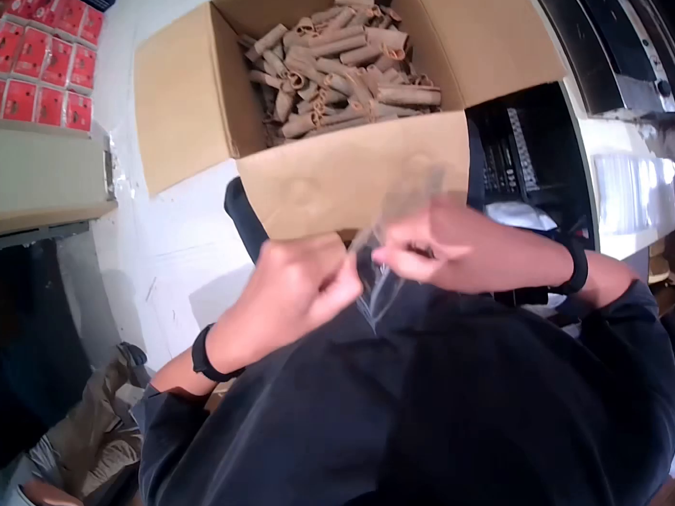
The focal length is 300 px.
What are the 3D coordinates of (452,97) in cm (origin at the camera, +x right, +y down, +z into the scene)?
(17.2, -23.8, 37.9)

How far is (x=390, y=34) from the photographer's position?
394 mm

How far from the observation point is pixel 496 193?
724mm

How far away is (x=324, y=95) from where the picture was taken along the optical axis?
1.582 feet

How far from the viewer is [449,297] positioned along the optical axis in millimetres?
323

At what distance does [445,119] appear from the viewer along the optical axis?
1.161 feet

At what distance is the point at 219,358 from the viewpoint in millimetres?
253

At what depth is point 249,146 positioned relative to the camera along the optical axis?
513 millimetres

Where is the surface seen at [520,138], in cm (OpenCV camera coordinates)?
(58.9, -38.1, 77.4)

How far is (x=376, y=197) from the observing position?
40.6cm

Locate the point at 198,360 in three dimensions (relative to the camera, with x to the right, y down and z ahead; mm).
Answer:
(-141, 107, 261)

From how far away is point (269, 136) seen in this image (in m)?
0.58

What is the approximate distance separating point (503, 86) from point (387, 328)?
1.083 ft
